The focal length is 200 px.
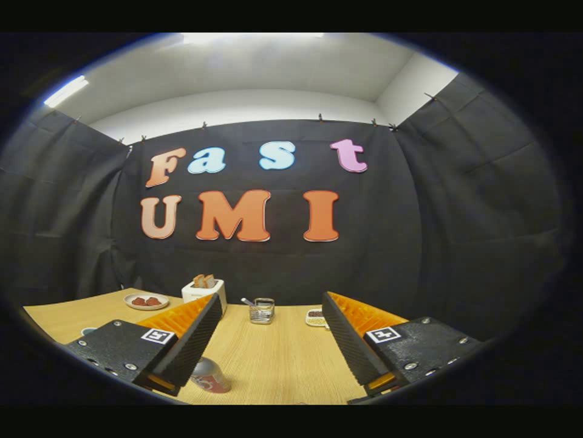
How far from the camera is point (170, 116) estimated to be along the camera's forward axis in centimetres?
137.0

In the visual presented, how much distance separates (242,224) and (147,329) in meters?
0.846

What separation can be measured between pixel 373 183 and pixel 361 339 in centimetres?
99.4

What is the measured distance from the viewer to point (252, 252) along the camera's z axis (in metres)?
0.871

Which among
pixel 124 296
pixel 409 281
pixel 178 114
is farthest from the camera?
pixel 178 114

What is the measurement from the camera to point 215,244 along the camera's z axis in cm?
87.1

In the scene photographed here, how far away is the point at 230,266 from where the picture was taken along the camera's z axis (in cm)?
85.7

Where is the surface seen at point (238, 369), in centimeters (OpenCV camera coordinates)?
(-10.5, 38.6, 30.8)

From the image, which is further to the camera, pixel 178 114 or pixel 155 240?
pixel 178 114

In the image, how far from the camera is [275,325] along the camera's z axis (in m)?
0.584

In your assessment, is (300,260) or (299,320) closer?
(299,320)

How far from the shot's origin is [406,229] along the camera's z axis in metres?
0.905

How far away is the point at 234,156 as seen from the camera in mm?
951

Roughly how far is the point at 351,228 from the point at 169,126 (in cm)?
172.6

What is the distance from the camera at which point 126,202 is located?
0.852m

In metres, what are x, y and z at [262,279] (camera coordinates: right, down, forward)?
(-0.126, 0.313, 0.854)

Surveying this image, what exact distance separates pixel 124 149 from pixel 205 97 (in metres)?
1.054

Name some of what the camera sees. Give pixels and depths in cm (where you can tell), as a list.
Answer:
- clear glass cup (262, 311)
- wooden table (279, 365): 34.1 cm
- white toaster (204, 291)
- small patterned coaster (315, 317): 63.6 cm
- red label (211, 381)
